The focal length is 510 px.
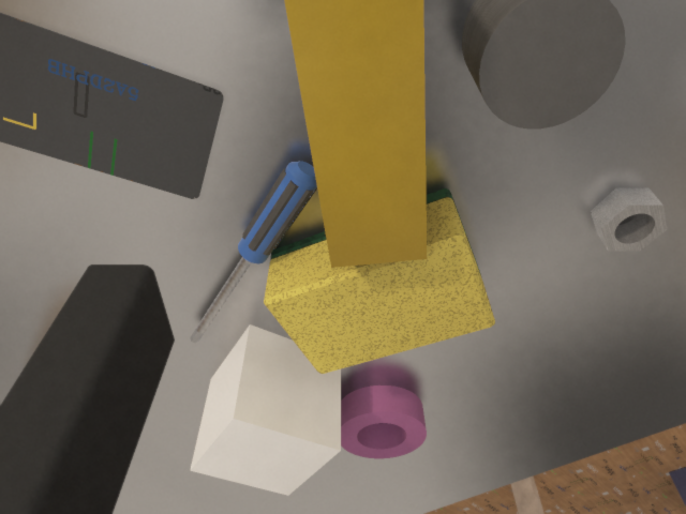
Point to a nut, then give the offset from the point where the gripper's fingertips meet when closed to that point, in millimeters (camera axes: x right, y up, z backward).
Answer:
(635,228), offset (117, 23, -136)

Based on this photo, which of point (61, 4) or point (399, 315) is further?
point (399, 315)

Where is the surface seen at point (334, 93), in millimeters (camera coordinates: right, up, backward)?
(-2, 48, -149)

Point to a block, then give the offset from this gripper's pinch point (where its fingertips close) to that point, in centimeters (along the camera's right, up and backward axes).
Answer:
[364,123], offset (-1.1, 5.0, -5.6)

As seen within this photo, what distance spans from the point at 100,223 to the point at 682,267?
0.29m

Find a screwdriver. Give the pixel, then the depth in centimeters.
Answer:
(266, 229), 22.2 centimeters

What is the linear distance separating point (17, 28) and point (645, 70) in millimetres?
231

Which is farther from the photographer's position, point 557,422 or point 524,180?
point 557,422

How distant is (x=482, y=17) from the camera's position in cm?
16.6

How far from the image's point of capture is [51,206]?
23.3 cm

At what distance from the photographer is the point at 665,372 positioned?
0.32 metres

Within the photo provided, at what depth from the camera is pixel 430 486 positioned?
416mm

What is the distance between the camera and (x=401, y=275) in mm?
212

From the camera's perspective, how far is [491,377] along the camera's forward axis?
1.048ft

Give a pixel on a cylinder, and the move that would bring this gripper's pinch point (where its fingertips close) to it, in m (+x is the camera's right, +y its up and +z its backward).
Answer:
(542, 57), offset (0.045, 0.072, -0.060)

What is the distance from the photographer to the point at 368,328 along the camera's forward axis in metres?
0.23

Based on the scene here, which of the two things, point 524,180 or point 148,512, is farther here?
point 148,512

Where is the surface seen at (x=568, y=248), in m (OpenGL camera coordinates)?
(0.111, 0.004, -0.251)

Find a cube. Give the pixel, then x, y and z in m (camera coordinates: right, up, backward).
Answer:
(268,416), at (-0.037, -0.079, -0.252)

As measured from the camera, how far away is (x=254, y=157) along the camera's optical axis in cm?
21.7

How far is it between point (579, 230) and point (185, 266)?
19.3 cm

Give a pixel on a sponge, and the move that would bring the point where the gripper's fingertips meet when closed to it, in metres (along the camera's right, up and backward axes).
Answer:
(378,296), offset (-0.002, -0.007, -0.121)

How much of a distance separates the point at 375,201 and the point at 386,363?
0.16m
